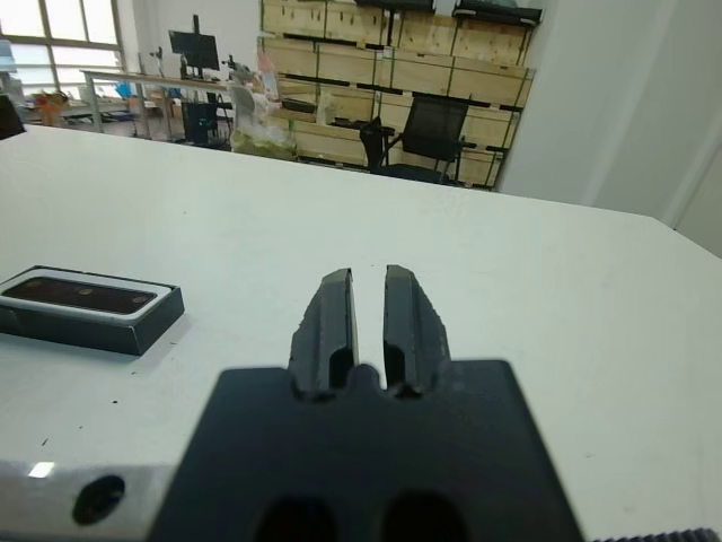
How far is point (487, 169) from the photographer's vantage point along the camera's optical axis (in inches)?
107.12

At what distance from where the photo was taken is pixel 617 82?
2.071 metres

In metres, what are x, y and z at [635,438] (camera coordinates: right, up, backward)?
(0.149, -0.084, -0.187)

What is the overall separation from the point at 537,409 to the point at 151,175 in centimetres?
60.2

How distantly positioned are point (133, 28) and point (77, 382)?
5.085 meters

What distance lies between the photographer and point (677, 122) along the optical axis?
6.689ft

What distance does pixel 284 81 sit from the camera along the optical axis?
106.43 inches

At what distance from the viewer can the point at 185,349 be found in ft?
0.683

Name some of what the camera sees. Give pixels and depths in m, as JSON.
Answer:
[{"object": "office chair", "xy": [434, 134], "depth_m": 2.383}]

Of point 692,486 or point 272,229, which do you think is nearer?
point 692,486

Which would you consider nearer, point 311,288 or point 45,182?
point 311,288

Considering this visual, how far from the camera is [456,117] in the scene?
2.306 metres

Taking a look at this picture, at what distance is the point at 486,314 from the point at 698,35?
9.253ft

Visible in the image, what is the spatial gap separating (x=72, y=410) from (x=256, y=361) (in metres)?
0.090

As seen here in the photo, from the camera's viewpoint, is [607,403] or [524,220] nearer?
[607,403]

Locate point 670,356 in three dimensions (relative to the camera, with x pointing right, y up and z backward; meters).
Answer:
(0.237, -0.053, -0.263)

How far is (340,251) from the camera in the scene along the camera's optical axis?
1.181ft

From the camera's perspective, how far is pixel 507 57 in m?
2.518
